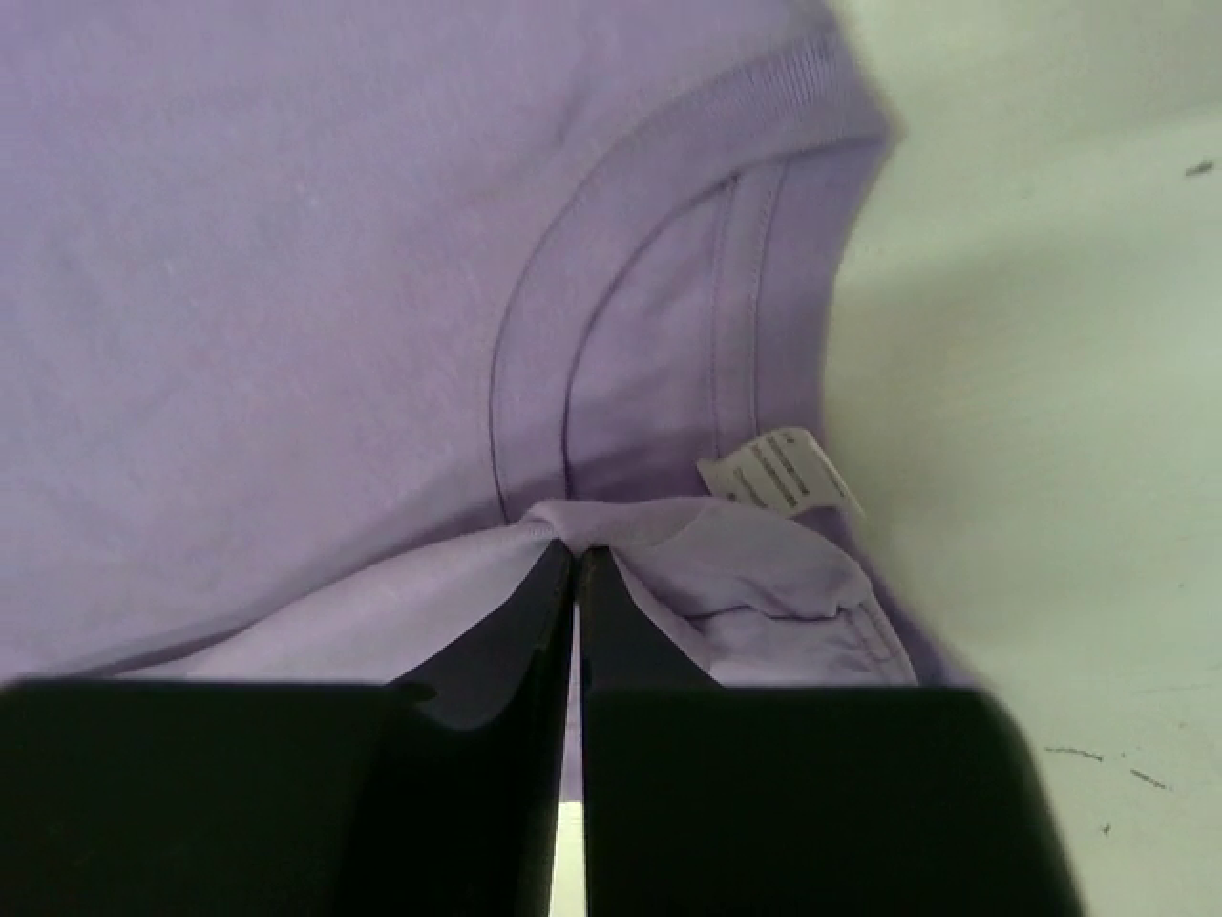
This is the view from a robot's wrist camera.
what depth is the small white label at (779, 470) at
The small white label at (779, 470) sits about 7.5 inches away.

